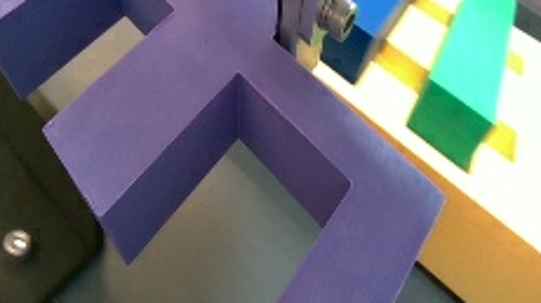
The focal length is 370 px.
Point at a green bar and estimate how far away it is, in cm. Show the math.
Pixel: (457, 106)
Opposite edges: (438, 58), (500, 86)
Apparent size = sqrt((500 - 438)^2 + (86 - 58)^2) = 68 px
True size ≈ 3.7 cm
Distance = focal length * true size / apparent size = 370 * 3.7 / 68 = 20.1 cm
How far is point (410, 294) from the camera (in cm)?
21.6
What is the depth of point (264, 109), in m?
0.115
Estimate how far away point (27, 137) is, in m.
0.183
